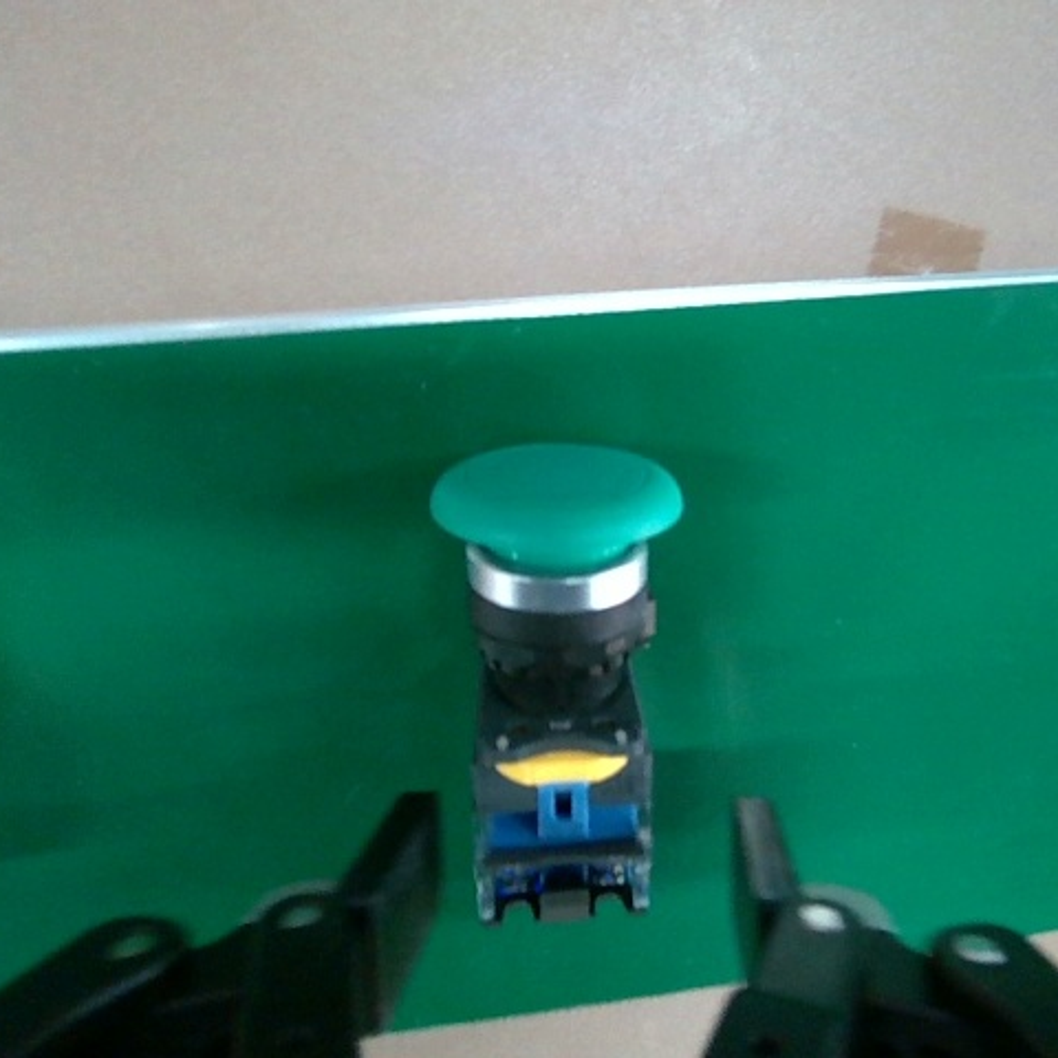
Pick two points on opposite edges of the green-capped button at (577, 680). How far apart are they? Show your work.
True size ≈ 7.7 cm
Edges: (549, 443), (603, 896)
Apparent size = √((603 - 549)² + (896 - 443)²) = 456 px
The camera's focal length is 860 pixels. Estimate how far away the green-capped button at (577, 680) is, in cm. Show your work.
Depth = focal length × true size / apparent size = 860 × 7.7 / 456 = 14.5 cm
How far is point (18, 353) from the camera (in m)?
0.133
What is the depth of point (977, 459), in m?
0.161
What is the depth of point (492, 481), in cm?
13.6
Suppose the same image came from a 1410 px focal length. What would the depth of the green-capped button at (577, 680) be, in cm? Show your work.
Depth = focal length × true size / apparent size = 1410 × 7.7 / 456 = 23.8 cm
